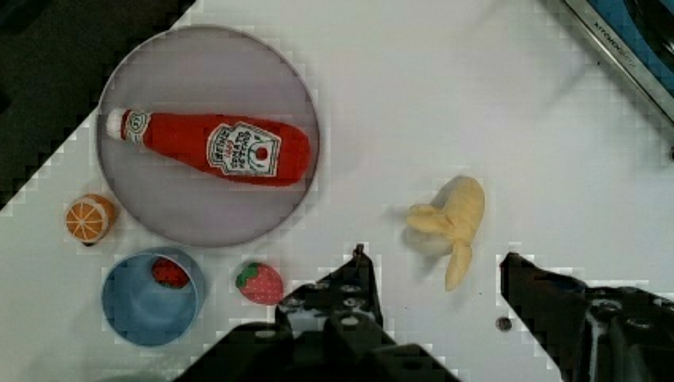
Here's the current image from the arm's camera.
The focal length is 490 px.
By my estimate, the banana at (453, 222) is 55.6 centimetres from the camera.
By my estimate, point (461, 223) is 55.6 centimetres from the camera.
By my estimate, point (484, 234) is 58.0 centimetres from the camera.
By my estimate, point (654, 67) is 53.2 centimetres from the camera.
By my estimate, point (70, 158) is 58.5 centimetres from the camera.
By my estimate, point (519, 346) is 57.9 centimetres from the camera.
